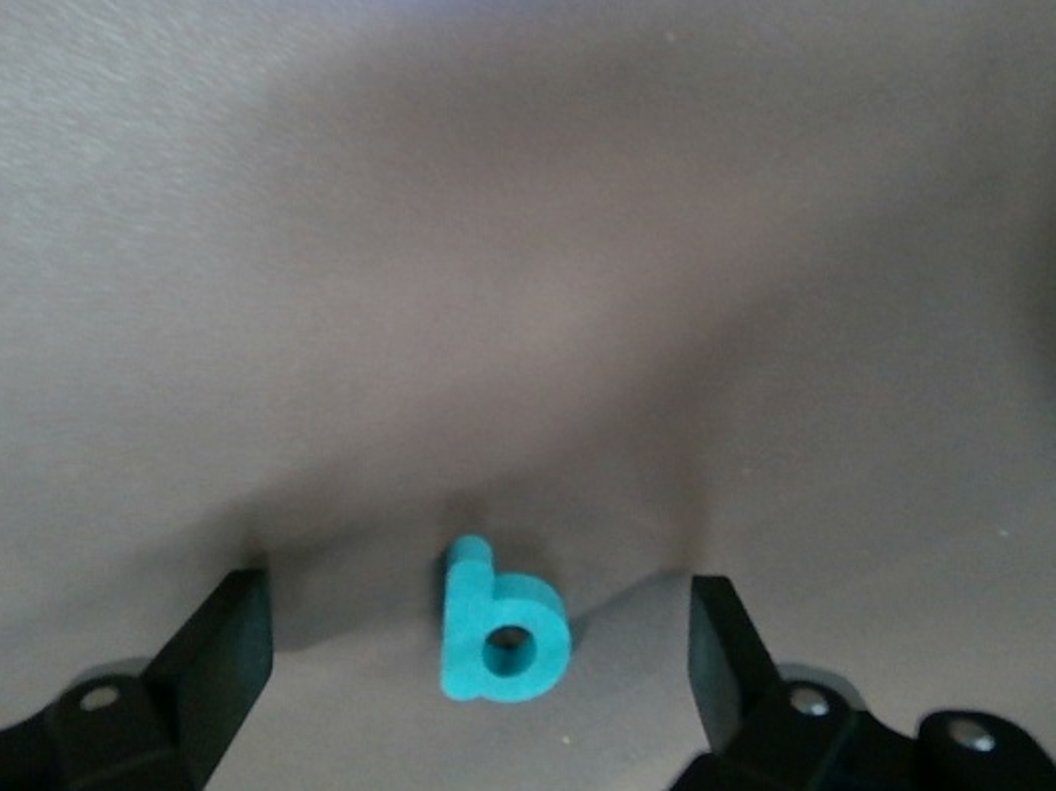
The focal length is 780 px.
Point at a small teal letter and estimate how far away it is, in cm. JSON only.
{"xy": [489, 603], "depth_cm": 14.3}
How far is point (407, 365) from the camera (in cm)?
13.8
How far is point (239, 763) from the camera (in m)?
0.16
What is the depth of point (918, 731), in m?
0.10
